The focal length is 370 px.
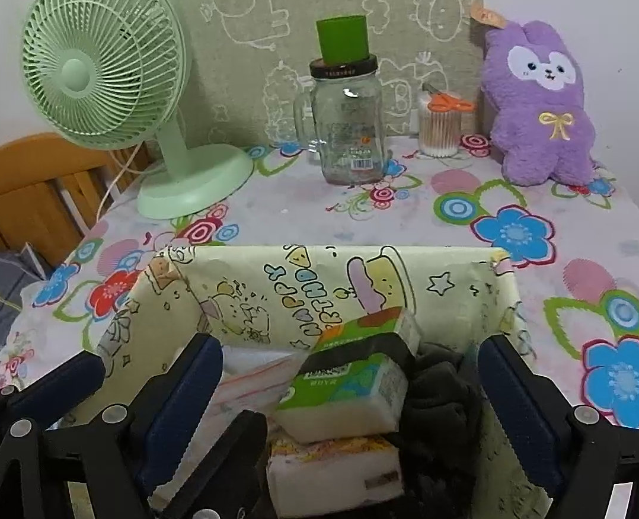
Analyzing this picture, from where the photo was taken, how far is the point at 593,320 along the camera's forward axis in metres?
0.217

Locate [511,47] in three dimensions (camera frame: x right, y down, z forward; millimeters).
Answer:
(222, -248, 331)

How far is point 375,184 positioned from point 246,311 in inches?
9.64

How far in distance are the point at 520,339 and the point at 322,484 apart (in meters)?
0.094

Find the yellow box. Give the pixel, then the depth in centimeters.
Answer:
(507,303), 14.0 centimeters

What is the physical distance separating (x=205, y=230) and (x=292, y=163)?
15.7cm

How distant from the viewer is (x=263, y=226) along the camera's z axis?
37.7 centimetres

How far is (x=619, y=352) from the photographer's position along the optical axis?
0.629 ft

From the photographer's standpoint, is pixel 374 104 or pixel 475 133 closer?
pixel 374 104

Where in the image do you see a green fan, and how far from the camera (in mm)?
(109, 72), 266 mm

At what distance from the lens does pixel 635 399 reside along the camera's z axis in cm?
16.2

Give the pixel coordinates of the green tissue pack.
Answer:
(347,392)

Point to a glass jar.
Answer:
(350, 125)

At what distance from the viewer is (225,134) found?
0.543 m

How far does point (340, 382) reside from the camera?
0.483 ft

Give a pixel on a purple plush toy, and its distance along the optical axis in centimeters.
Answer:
(542, 102), 31.7 centimeters

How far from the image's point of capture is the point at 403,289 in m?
0.180

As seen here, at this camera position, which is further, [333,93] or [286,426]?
[333,93]

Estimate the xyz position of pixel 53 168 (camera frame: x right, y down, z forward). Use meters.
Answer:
(-0.554, -0.176, 0.590)

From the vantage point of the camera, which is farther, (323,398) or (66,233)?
(66,233)

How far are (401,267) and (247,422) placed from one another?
4.12 inches

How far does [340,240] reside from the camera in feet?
1.117
